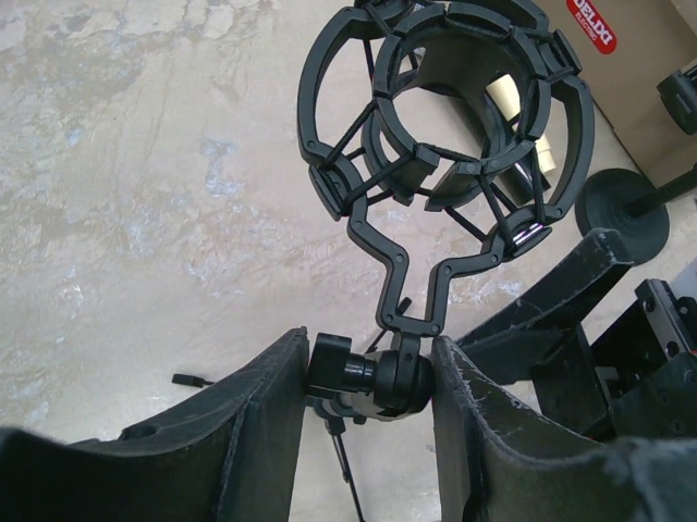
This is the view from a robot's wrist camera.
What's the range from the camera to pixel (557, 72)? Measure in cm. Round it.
Approximately 14 centimeters.
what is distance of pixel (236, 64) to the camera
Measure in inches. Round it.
Depth: 18 inches.
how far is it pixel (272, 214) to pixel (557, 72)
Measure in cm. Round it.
Around 31 centimeters, point to point.
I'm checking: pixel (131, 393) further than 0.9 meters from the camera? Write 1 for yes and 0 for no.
0
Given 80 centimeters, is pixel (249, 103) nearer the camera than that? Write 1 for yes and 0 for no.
1
